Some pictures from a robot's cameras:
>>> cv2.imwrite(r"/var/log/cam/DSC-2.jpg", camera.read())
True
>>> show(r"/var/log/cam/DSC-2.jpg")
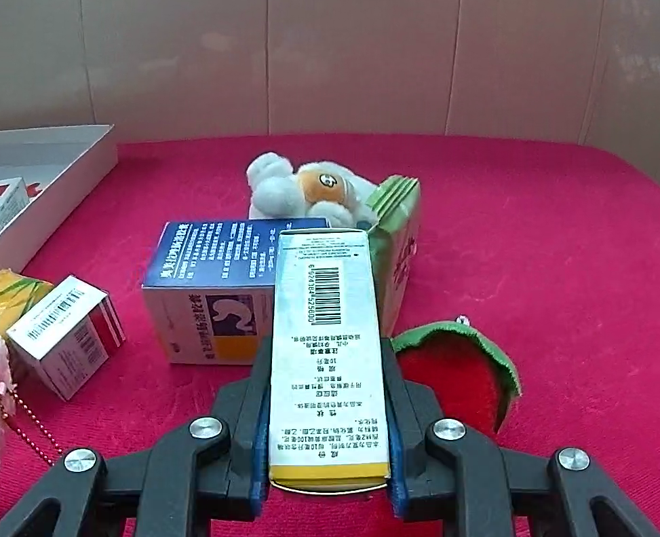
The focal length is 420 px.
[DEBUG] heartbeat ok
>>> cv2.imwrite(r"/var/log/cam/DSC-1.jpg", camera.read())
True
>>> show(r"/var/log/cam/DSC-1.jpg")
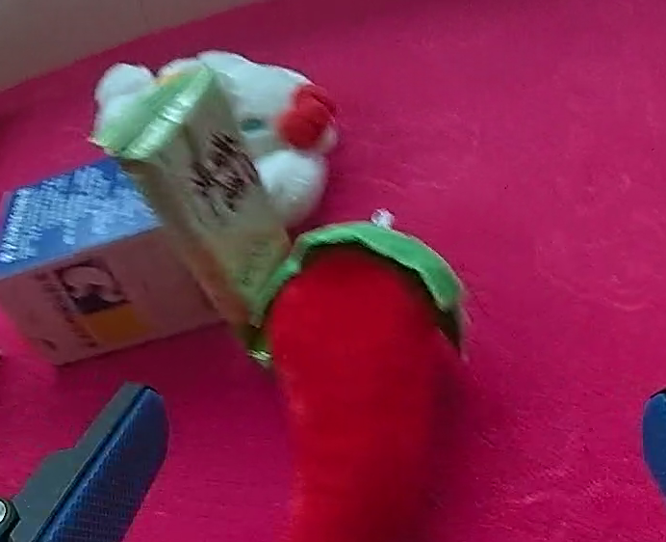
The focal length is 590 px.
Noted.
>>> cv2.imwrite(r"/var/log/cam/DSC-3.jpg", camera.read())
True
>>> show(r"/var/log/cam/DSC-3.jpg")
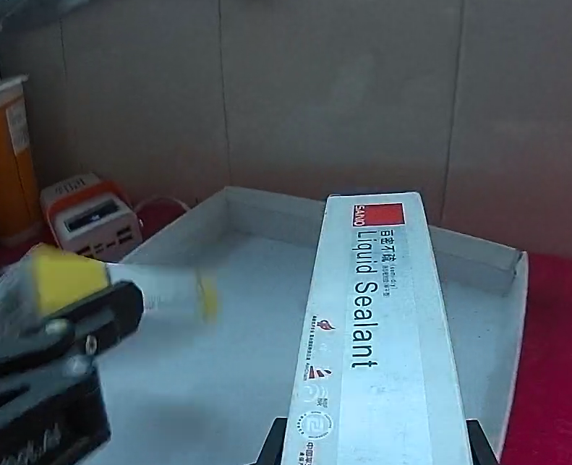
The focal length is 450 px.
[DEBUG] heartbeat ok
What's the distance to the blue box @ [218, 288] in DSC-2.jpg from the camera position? approx. 15.9 cm
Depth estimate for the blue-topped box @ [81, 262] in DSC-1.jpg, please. approx. 17.1 cm
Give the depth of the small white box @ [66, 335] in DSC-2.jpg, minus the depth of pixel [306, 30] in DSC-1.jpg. -20.5 cm
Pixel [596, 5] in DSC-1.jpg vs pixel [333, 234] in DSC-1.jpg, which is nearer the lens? pixel [333, 234] in DSC-1.jpg
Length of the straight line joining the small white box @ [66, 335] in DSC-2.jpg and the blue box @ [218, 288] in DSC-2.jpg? approx. 7.5 cm
